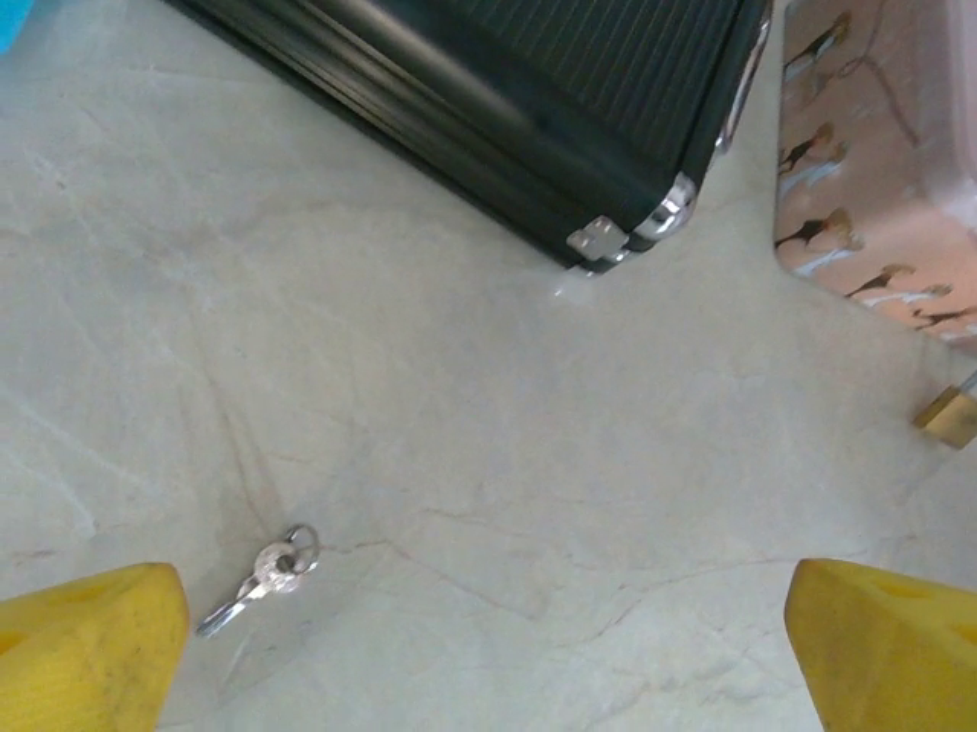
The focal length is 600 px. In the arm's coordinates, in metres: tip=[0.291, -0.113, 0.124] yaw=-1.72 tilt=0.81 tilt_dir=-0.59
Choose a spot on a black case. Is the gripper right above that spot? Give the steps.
Black case: pixel (504, 107)
Where the gripper would land: (340, 560)
Offset right in the image: about 0.026 m
Offset up in the image: about 0.127 m
Image right, in the arm's axes = (cos(yaw), sin(yaw)) = (cos(-1.72), sin(-1.72)) = (-0.149, -0.989)
Image up, in the arm's axes = (-sin(yaw), cos(yaw)) = (0.989, -0.149)
Move = offset right * image right + offset up * image up = 0.026 * (-0.149, -0.989) + 0.127 * (0.989, -0.149) = (0.122, -0.045) m
Goal = tip + move = (0.291, -0.113) + (0.122, -0.045) = (0.413, -0.158) m
Length of the move = sqrt(0.122^2 + (-0.045)^2) = 0.130 m
Lined up (within 0.02 m)? 0.130 >= 0.02, so no
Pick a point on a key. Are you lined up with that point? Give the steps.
Key: pixel (263, 577)
Where the gripper would land: (340, 560)
Offset right in the image: about -0.024 m
Offset up in the image: about -0.005 m
Image right, in the arm's axes = (cos(yaw), sin(yaw)) = (cos(-1.72), sin(-1.72)) = (-0.149, -0.989)
Image up, in the arm's axes = (-sin(yaw), cos(yaw)) = (0.989, -0.149)
Move = offset right * image right + offset up * image up = -0.024 * (-0.149, -0.989) + (-0.005) * (0.989, -0.149) = (-0.001, 0.024) m
Goal = tip + move = (0.291, -0.113) + (-0.001, 0.024) = (0.290, -0.089) m
Length of the move = sqrt((-0.001)^2 + 0.024^2) = 0.024 m
Lined up (within 0.02 m)? 0.024 >= 0.02, so no
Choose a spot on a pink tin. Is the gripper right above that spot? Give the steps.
Pink tin: pixel (878, 168)
Where the gripper would land: (340, 560)
Offset right in the image: about 0.203 m
Offset up in the image: about 0.155 m
Image right, in the arm's axes = (cos(yaw), sin(yaw)) = (cos(-1.72), sin(-1.72)) = (-0.149, -0.989)
Image up, in the arm's axes = (-sin(yaw), cos(yaw)) = (0.989, -0.149)
Move = offset right * image right + offset up * image up = 0.203 * (-0.149, -0.989) + 0.155 * (0.989, -0.149) = (0.123, -0.224) m
Goal = tip + move = (0.291, -0.113) + (0.123, -0.224) = (0.414, -0.337) m
Length of the move = sqrt(0.123^2 + (-0.224)^2) = 0.256 m
Lined up (within 0.02 m)? 0.256 >= 0.02, so no
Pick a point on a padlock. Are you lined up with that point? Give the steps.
Padlock: pixel (950, 412)
Where the gripper would land: (340, 560)
Offset right in the image: about 0.290 m
Offset up in the image: about 0.063 m
Image right, in the arm's axes = (cos(yaw), sin(yaw)) = (cos(-1.72), sin(-1.72)) = (-0.149, -0.989)
Image up, in the arm's axes = (-sin(yaw), cos(yaw)) = (0.989, -0.149)
Move = offset right * image right + offset up * image up = 0.290 * (-0.149, -0.989) + 0.063 * (0.989, -0.149) = (0.019, -0.296) m
Goal = tip + move = (0.291, -0.113) + (0.019, -0.296) = (0.310, -0.409) m
Length of the move = sqrt(0.019^2 + (-0.296)^2) = 0.297 m
Lined up (within 0.02 m)? 0.297 >= 0.02, so no
